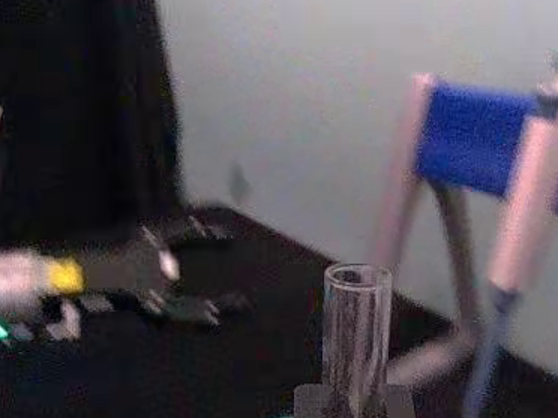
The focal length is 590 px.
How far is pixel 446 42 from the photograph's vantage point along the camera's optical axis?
0.54m

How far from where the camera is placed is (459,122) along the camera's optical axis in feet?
1.33

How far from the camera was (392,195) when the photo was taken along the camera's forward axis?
1.472ft

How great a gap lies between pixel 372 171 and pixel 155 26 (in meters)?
0.54

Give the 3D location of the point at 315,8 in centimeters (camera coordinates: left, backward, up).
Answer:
(-4.3, -67.8, 23.0)

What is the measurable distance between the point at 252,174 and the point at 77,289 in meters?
0.48

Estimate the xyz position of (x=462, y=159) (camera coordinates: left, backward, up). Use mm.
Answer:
(-128, -403, 34)

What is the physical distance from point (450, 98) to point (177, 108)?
0.72m

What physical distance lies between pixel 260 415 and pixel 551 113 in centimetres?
33.7

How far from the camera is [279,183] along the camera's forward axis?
0.85 metres

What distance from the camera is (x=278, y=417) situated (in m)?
0.50

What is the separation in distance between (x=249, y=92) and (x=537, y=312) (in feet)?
1.64

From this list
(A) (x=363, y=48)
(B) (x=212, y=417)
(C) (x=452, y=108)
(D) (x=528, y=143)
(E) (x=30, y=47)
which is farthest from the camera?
(E) (x=30, y=47)

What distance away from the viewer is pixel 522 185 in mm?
329

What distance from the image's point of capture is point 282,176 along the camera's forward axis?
0.83 meters

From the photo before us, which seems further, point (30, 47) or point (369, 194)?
point (30, 47)

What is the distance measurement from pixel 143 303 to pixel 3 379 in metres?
0.23

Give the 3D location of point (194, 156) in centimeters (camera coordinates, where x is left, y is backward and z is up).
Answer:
(14.7, -105.9, 9.2)

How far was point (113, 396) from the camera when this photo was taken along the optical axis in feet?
1.78

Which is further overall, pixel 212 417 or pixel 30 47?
pixel 30 47

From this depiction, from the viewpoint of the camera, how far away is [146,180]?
3.558ft

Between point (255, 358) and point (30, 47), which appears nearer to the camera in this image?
point (255, 358)

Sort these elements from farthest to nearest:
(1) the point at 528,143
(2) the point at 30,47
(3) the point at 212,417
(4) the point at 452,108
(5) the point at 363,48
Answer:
(2) the point at 30,47 → (5) the point at 363,48 → (3) the point at 212,417 → (4) the point at 452,108 → (1) the point at 528,143
